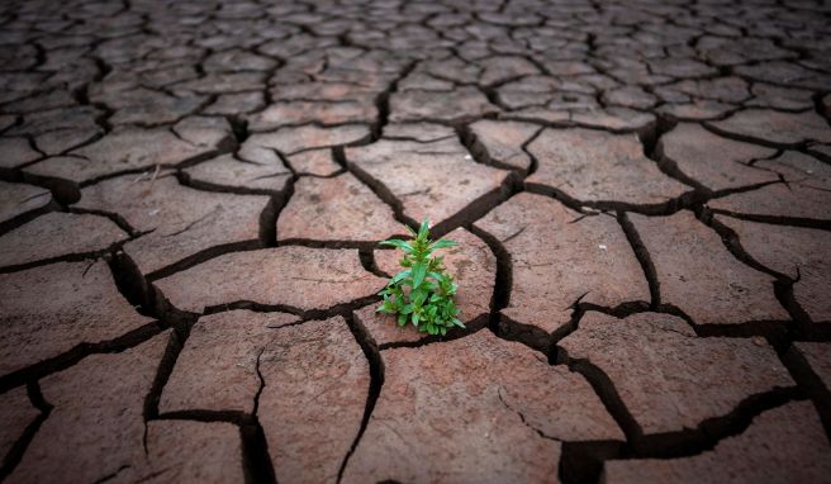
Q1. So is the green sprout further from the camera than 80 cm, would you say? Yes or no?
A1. no

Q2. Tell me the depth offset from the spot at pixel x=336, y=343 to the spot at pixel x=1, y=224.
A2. about 15.9 cm

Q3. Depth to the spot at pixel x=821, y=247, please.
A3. about 61.2 cm

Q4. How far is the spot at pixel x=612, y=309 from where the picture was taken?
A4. about 54.5 cm

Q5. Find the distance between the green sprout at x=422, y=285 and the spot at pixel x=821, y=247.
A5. about 45.6 cm

